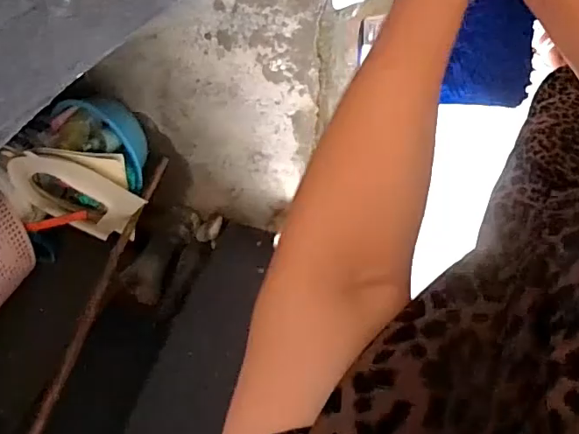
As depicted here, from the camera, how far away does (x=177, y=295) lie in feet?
5.78

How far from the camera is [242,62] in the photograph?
128.8cm

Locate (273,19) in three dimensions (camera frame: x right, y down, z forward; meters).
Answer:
(-0.053, -0.441, 1.181)

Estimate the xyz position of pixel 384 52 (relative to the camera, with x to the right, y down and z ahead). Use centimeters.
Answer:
(6.1, -10.7, 33.8)

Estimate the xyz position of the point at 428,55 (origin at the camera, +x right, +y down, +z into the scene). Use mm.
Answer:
(89, -106, 332)

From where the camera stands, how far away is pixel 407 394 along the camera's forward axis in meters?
0.24

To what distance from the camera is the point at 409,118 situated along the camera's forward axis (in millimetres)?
333

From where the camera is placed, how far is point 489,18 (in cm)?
39.7

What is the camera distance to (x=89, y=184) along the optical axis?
4.741ft

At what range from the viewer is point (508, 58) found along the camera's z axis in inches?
16.23

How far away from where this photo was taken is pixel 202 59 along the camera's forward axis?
1325 millimetres

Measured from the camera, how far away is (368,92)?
337mm
